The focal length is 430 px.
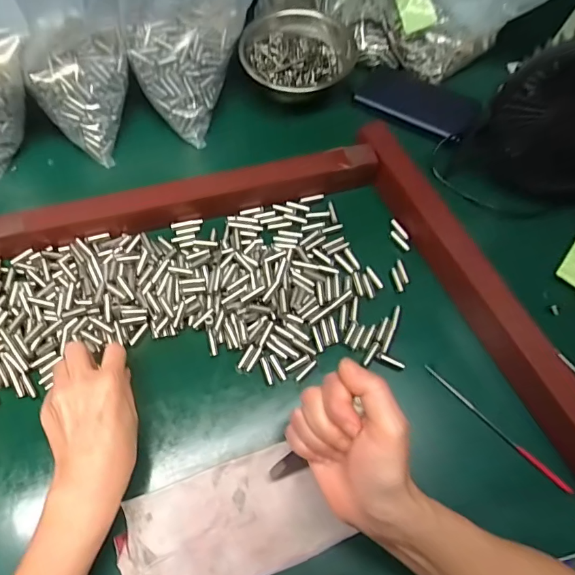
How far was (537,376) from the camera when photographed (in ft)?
1.219

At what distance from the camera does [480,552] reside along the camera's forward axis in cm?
27.6

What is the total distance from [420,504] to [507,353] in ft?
0.568

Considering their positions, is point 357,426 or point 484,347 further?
point 484,347

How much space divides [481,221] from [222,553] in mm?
414

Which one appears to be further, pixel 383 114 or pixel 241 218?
pixel 383 114

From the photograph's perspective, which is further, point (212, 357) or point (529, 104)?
point (529, 104)

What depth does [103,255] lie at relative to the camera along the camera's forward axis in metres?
0.407

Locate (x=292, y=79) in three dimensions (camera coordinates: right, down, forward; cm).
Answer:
(0.0, -22.6, 50.3)

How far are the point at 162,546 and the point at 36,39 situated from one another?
483mm

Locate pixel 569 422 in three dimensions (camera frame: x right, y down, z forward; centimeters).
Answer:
(20.8, 10.5, 36.1)

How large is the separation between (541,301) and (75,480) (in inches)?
17.68

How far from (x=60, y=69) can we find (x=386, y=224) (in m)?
0.366

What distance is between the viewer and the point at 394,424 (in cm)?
26.4

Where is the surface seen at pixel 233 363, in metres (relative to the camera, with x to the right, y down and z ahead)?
(-0.052, 0.071, 0.387)

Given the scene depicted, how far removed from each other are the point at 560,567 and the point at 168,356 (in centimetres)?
31.8

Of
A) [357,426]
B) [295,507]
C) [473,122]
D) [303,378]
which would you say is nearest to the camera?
[357,426]

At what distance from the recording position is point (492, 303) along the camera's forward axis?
0.392 m

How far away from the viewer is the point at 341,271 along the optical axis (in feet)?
1.435

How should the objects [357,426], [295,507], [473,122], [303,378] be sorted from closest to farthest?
1. [357,426]
2. [295,507]
3. [303,378]
4. [473,122]

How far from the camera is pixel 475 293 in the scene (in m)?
0.405

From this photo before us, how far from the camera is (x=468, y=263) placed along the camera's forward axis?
408 millimetres

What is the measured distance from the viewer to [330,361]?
39.2 centimetres
